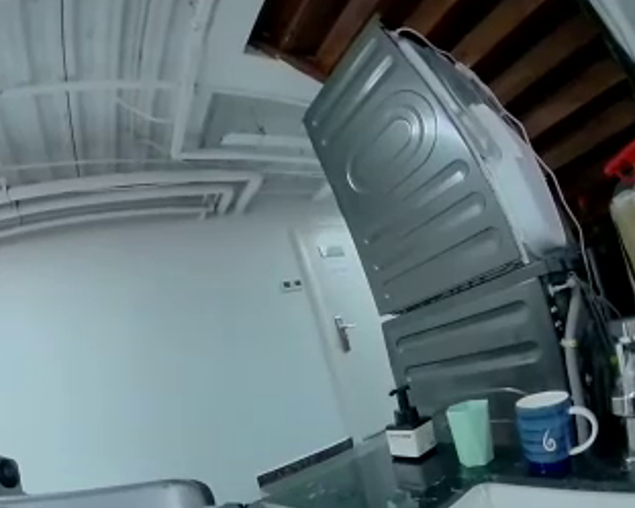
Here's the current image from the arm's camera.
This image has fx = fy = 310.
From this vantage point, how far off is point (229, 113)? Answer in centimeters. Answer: 199.4 cm
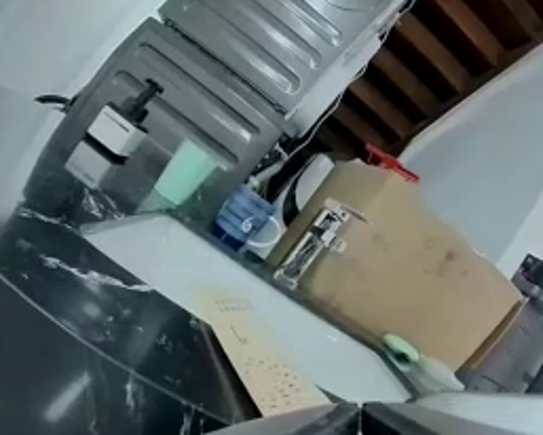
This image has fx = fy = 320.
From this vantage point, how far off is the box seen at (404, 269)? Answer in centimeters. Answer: 63.0 cm
